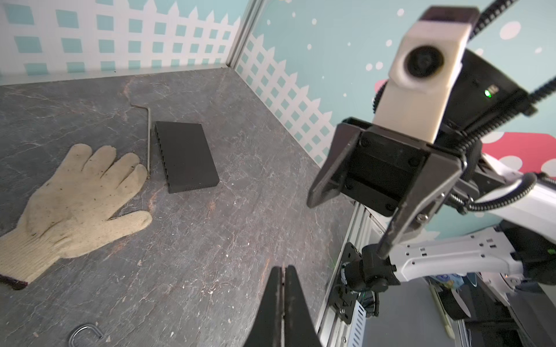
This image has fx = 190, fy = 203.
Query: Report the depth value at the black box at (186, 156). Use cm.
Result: The black box at (186, 156) lies at roughly 42.6 cm from the camera.
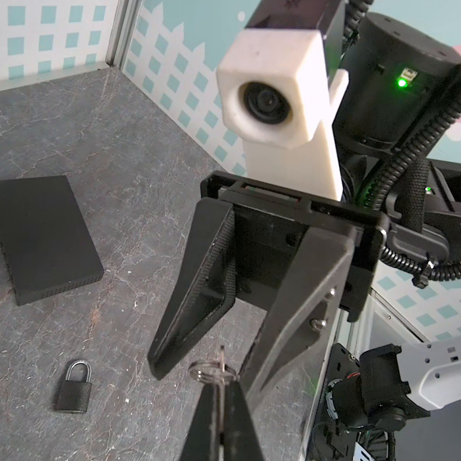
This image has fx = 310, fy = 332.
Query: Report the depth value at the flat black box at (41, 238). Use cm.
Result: The flat black box at (41, 238) lies at roughly 39.4 cm from the camera.
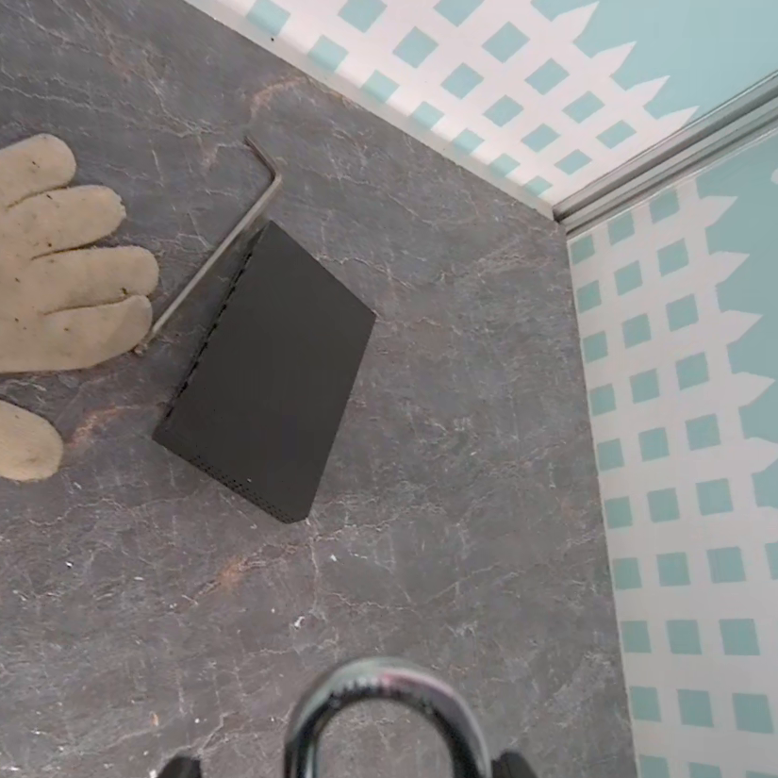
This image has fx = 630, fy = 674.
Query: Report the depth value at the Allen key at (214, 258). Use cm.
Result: The Allen key at (214, 258) lies at roughly 40.8 cm from the camera.
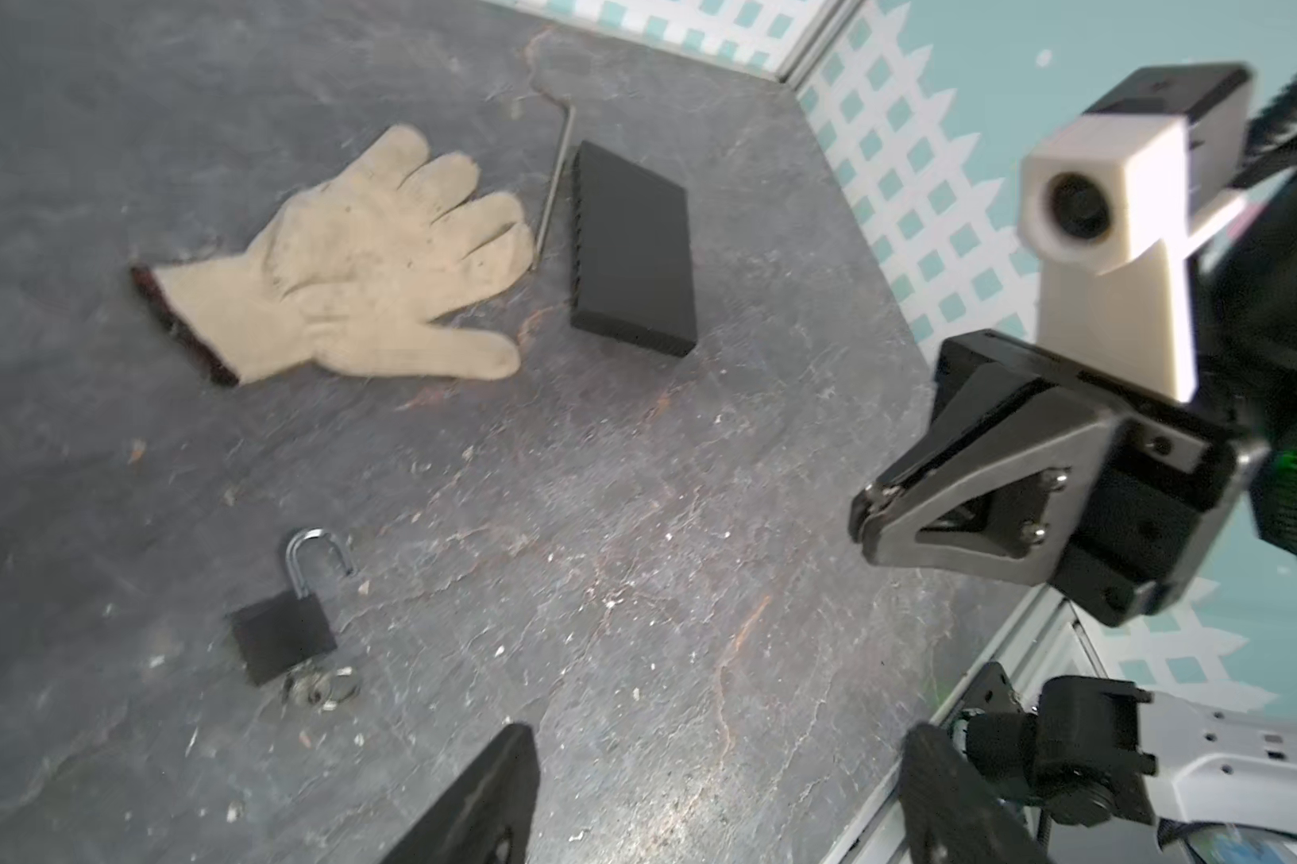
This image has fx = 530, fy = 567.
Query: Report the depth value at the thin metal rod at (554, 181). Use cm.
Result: The thin metal rod at (554, 181) lies at roughly 43.8 cm from the camera.
